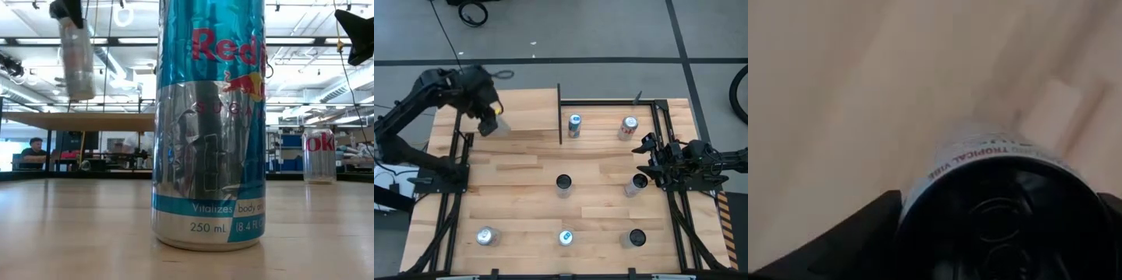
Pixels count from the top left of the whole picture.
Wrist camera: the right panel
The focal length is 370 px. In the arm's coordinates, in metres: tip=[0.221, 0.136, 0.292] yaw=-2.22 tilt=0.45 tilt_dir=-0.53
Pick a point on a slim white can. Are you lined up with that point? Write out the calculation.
Slim white can: at (998, 248)
Where the gripper would land: (1007, 213)
Error right in the image: about -0.002 m
Error up in the image: about -0.008 m
Image right, in the arm's axes = (cos(yaw), sin(yaw)) = (cos(-2.22), sin(-2.22)) = (-0.605, -0.797)
Image up, in the arm's axes = (-sin(yaw), cos(yaw)) = (0.797, -0.605)
Move = error right * image right + error up * image up = -0.002 * (-0.605, -0.797) + (-0.008) * (0.797, -0.605) = (-0.005, 0.006) m
New position = tip + move = (0.221, 0.136) + (-0.005, 0.006) = (0.216, 0.142) m
Distance to move = sqrt((-0.005)^2 + 0.006^2) = 0.008 m
Lined up (within 0.02 m)? 0.008 < 0.02, so yes
